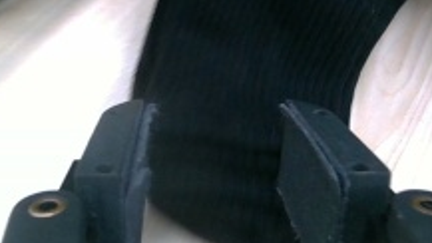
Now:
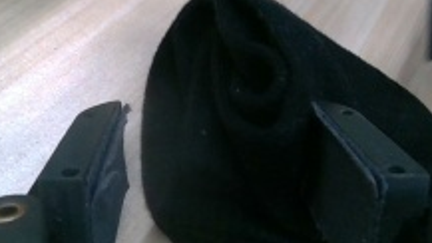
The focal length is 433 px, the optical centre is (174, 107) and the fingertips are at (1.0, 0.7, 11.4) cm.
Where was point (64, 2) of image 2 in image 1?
[64, 25]
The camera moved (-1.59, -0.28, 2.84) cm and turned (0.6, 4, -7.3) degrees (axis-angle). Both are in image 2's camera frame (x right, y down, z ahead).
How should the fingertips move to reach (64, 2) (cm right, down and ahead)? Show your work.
In image 1: (64, 25)
Lens distortion: small
Without the rotation = (64, 25) rotated by (-0.6, -4, 7.3) degrees = (43, 13)
Shift in x = 43 - 64 = -21 px
Pixels from centre = 43 - 174 = -131 px
Depth = (focal length · move right - pixels from centre · move ahead) / shift = (433 · (-1.59) - (-131) · 2.84) / (-21) = (-688.47 - (-372.04)) / (-21) = -316.43 / (-21) = 15.1 cm
Right of the camera = (x - centre x) · depth / focal length = (64 - 174) · 15.1 / 433 = -3.8 cm
Down from the camera = (y - centre y) · depth / focal length = (2 - 107) · 15.1 / 433 = -3.7 cm
Offset = (right, down, depth) - fingertips = (-3.8, -3.7, 15.1) - (1.0, 0.7, 11.4) = (-4.8, -4.4, 3.7) cm
Would the fingertips close on that exact spot? no
